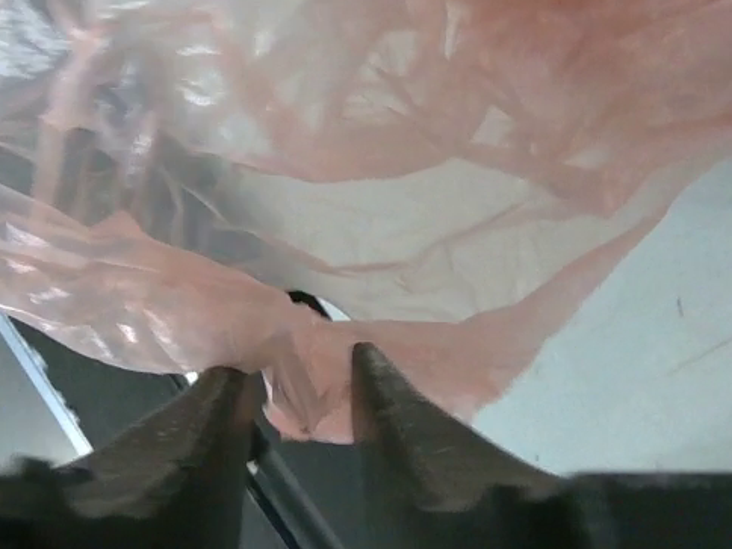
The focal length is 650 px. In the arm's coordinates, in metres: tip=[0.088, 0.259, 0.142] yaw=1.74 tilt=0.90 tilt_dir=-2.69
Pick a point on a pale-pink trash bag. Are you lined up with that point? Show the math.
Pale-pink trash bag: pixel (383, 111)
Spot straight below the gripper: (294, 347)
Offset right in the picture: about -0.001 m
Offset up in the picture: about 0.073 m
Picture right, in the arm's axes = (cos(yaw), sin(yaw)) = (cos(1.74), sin(1.74)) = (-0.168, 0.986)
Picture up, in the arm's axes = (-sin(yaw), cos(yaw)) = (-0.986, -0.168)
Move = offset right * picture right + offset up * picture up = -0.001 * (-0.168, 0.986) + 0.073 * (-0.986, -0.168) = (-0.072, -0.013) m
Goal = tip + move = (0.088, 0.259) + (-0.072, -0.013) = (0.016, 0.246) m
Distance to move = sqrt((-0.072)^2 + (-0.013)^2) = 0.073 m
Lined up (within 0.02 m)? 0.073 >= 0.02, so no
